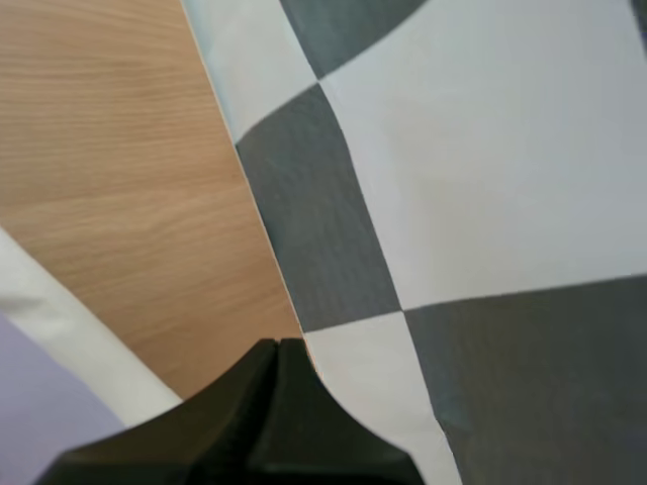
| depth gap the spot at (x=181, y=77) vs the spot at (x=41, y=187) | 7.9 cm |
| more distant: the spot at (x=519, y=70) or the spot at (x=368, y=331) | the spot at (x=368, y=331) |
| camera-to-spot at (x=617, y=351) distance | 14.1 cm |
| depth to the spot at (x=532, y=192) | 16.2 cm |
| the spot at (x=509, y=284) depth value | 17.7 cm |
